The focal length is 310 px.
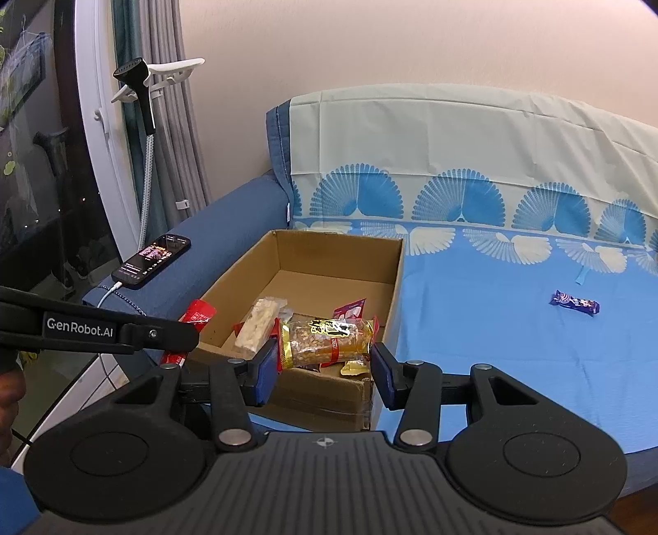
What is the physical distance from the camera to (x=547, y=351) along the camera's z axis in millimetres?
431

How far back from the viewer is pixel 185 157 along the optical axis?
41.12 inches

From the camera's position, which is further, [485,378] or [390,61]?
[390,61]

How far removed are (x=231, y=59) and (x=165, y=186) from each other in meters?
0.54

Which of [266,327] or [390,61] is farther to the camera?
[390,61]

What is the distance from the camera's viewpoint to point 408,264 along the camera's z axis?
28.45 inches

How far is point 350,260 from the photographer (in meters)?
0.62

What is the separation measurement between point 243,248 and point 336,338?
55.5cm

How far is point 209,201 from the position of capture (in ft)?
4.02

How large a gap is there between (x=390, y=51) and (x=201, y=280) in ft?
2.85

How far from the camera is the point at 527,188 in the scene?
706 millimetres

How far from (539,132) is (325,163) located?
63.5 centimetres

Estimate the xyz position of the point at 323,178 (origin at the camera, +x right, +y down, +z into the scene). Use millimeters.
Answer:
(-9, -278, 859)

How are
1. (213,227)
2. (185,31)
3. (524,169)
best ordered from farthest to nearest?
(185,31) → (524,169) → (213,227)

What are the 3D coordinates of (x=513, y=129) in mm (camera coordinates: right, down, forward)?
(514, -400, 661)

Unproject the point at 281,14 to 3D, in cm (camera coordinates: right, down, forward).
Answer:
(-15.5, -90.5, 77.3)

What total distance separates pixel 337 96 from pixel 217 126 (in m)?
0.55

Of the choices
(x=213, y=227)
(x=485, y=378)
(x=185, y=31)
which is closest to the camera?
(x=485, y=378)

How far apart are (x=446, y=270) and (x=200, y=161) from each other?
103.7 cm

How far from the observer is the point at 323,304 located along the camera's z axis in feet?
1.91

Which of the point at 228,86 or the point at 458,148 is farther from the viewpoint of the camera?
the point at 228,86

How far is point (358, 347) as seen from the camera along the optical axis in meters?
0.14

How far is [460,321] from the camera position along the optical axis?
0.54 meters
